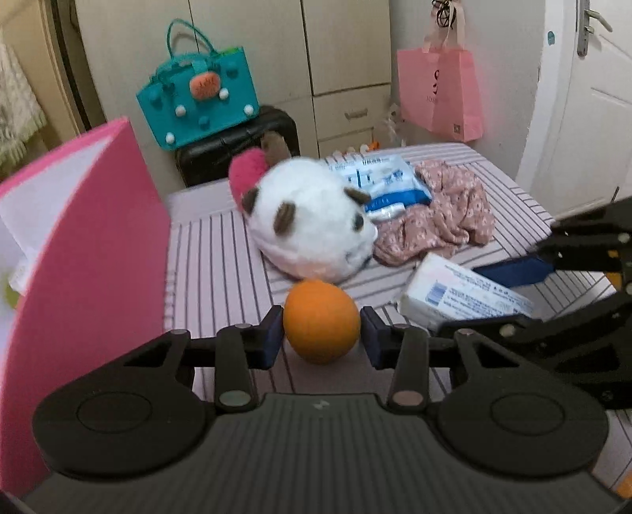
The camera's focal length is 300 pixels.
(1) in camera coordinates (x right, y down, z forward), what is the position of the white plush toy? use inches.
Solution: (-0.1, -0.4, 5.9)
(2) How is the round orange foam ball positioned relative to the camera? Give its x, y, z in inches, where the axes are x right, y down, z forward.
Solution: (0.0, 1.4, 5.4)
